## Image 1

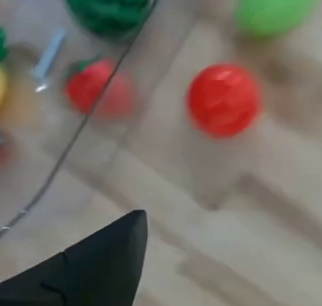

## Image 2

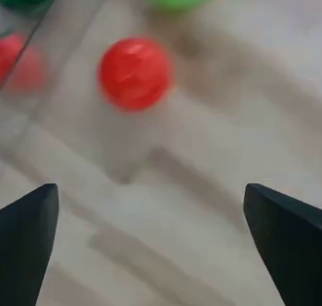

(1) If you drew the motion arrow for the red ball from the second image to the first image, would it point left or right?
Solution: right
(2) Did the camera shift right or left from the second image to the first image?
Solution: left
